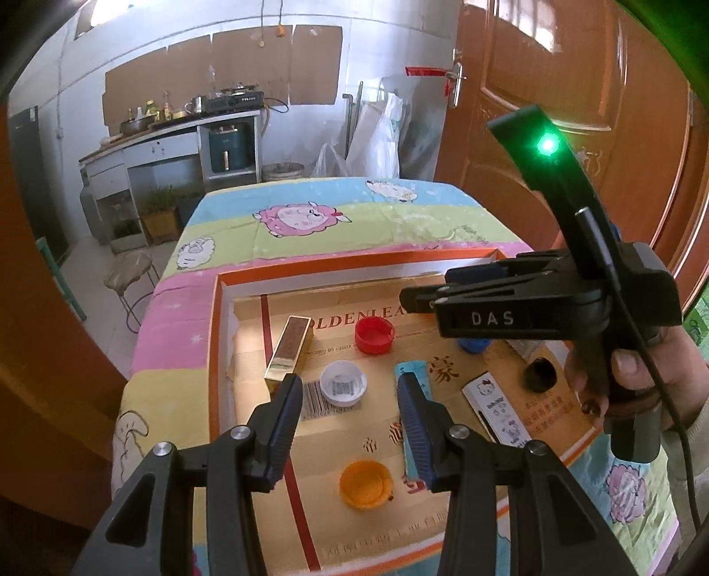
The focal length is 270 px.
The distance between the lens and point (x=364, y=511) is 13 cm.
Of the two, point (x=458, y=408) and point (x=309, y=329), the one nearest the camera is point (x=458, y=408).
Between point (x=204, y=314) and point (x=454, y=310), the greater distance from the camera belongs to point (x=204, y=314).
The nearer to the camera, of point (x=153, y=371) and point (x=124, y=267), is point (x=153, y=371).
